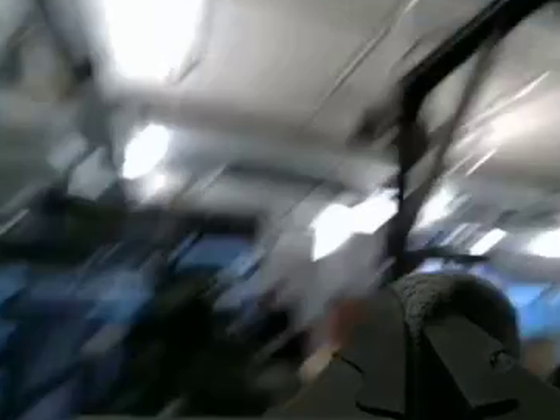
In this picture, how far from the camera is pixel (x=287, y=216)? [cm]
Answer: 380.9
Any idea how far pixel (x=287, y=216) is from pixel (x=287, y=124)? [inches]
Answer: 31.0
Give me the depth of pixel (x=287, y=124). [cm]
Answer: 329.2
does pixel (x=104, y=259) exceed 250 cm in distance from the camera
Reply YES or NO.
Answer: YES
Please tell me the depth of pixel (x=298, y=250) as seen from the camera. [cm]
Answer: 377.0
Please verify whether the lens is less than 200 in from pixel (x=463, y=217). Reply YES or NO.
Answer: YES
